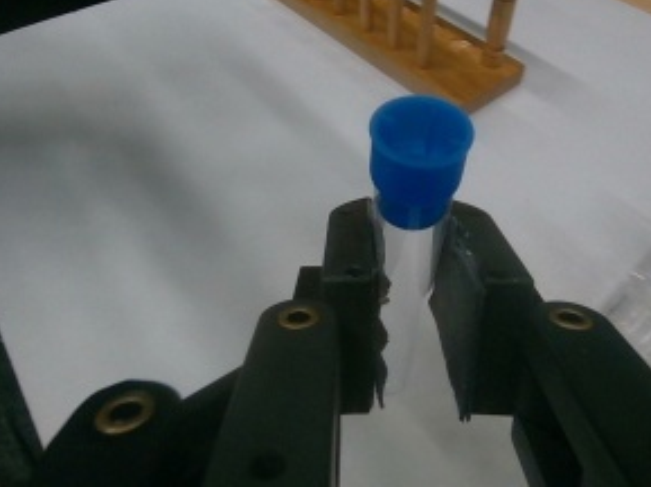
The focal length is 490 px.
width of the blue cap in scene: 12 millimetres
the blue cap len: 19 millimetres
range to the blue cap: 64 millimetres
